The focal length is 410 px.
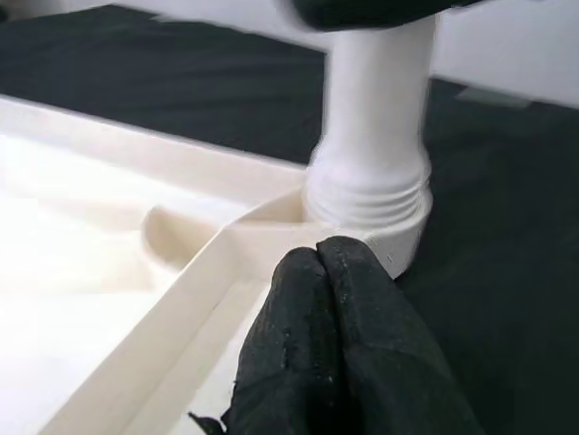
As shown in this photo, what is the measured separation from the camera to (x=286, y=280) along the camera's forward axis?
0.243 feet

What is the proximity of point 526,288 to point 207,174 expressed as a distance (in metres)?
0.192

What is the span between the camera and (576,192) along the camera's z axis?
291 millimetres

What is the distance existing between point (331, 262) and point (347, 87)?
0.103 meters

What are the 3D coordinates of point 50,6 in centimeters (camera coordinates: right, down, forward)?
(-54.9, -48.4, 91.6)

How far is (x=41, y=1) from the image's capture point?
36.34 inches

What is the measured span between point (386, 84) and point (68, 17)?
2.887 ft

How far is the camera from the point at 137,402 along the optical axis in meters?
0.148

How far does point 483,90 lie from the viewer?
431 millimetres

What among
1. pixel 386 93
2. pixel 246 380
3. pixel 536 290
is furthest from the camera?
pixel 536 290

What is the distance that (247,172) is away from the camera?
0.730 ft

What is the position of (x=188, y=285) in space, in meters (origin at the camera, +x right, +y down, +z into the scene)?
(-0.044, 0.030, 0.174)

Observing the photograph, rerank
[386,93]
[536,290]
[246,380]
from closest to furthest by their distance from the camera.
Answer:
[246,380] < [386,93] < [536,290]

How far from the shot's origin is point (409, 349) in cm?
6.0

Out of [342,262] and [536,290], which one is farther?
[536,290]

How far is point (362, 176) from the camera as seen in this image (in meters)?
0.178

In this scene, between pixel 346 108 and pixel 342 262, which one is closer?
pixel 342 262

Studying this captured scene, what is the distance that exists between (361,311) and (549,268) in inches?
8.56

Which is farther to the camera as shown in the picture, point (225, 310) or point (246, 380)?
point (225, 310)

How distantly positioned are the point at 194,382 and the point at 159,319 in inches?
1.12

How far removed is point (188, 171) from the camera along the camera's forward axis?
0.783 feet

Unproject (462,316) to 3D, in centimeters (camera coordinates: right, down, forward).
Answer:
(8.8, 5.1, 20.4)

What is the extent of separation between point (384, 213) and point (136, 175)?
0.160m
